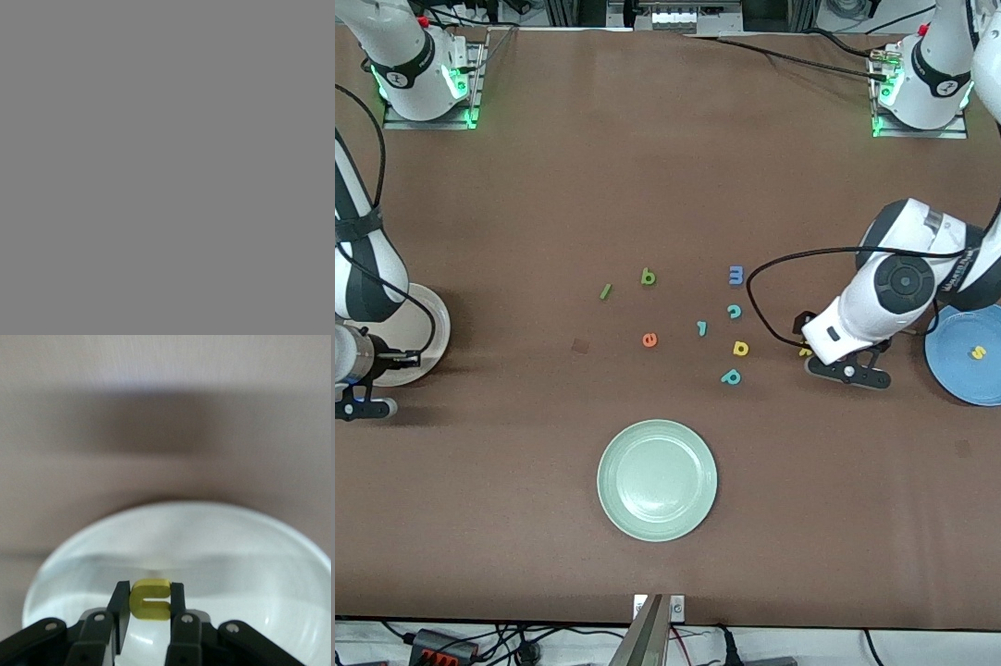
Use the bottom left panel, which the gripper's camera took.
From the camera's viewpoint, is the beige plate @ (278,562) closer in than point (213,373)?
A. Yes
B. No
B
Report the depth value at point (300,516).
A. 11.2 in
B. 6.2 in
B
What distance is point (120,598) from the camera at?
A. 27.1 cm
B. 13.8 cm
B
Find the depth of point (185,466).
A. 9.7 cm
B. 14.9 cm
B
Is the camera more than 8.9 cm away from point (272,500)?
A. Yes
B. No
A
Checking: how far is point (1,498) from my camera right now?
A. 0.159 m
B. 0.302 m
A
